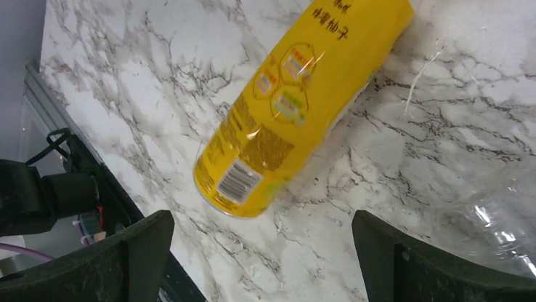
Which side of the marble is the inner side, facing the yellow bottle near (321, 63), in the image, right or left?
Left
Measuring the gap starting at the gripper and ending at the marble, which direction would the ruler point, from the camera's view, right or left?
Right
